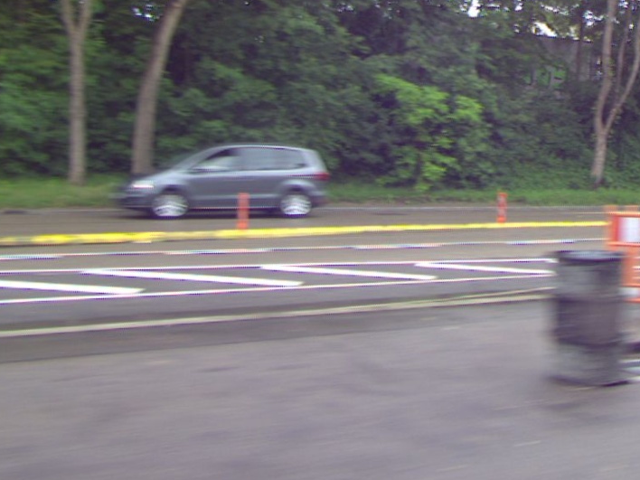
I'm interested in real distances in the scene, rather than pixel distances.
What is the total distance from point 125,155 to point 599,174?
16621mm

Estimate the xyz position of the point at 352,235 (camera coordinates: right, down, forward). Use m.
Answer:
(0.58, -0.08, 15.49)

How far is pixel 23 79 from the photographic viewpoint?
2407cm

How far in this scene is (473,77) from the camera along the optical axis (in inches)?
1102

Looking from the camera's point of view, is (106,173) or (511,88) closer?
(106,173)

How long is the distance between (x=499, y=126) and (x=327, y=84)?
6674 mm

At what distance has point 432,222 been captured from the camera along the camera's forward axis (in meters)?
17.9

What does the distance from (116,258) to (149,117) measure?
1386 centimetres

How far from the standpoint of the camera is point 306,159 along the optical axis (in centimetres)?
2135

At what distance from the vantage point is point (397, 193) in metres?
26.7

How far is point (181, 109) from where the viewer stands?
24572mm

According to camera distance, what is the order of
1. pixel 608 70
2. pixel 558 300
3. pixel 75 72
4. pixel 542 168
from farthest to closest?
pixel 608 70 > pixel 542 168 > pixel 75 72 > pixel 558 300

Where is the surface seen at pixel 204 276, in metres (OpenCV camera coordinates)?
(-1.27, 0.38, 10.43)

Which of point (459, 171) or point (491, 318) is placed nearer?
point (491, 318)

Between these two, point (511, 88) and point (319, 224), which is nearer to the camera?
point (319, 224)

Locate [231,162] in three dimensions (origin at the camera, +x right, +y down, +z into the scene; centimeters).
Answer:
(-194, -169, 2041)

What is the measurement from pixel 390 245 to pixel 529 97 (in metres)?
21.0

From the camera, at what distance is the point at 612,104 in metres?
29.6

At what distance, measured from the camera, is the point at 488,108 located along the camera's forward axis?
1158 inches

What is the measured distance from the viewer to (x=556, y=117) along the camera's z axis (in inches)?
1298

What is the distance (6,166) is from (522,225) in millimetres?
13536

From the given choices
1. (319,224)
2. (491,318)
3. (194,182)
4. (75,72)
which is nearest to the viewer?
(491,318)

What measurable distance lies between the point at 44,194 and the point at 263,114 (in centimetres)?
710
